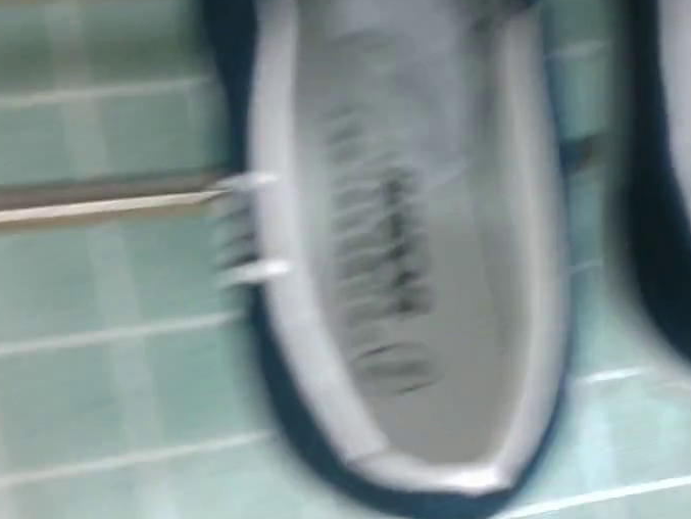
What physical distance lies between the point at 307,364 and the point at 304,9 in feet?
0.228

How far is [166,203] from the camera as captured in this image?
23.9cm

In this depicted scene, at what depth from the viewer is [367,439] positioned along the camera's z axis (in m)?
0.175

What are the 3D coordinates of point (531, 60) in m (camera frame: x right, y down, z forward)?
(0.038, -0.041, 0.186)

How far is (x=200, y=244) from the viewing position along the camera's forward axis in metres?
0.308

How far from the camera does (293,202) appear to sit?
180 millimetres

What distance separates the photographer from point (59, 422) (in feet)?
0.979

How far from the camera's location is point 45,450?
29.7cm

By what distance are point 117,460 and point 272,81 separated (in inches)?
6.33

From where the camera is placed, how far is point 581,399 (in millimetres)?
305

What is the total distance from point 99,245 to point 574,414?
0.539 ft

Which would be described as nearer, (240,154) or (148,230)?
(240,154)

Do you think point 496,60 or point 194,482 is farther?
point 194,482

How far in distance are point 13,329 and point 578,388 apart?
0.182 m

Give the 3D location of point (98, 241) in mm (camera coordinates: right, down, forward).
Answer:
(-78, -5, 307)

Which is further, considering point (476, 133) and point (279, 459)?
point (279, 459)

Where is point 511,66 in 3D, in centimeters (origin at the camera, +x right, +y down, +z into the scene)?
(3.4, -3.9, 18.6)

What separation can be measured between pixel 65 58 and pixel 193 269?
80 millimetres

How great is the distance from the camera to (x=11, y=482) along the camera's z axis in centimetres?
29.5

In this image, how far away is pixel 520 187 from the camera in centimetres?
18.4
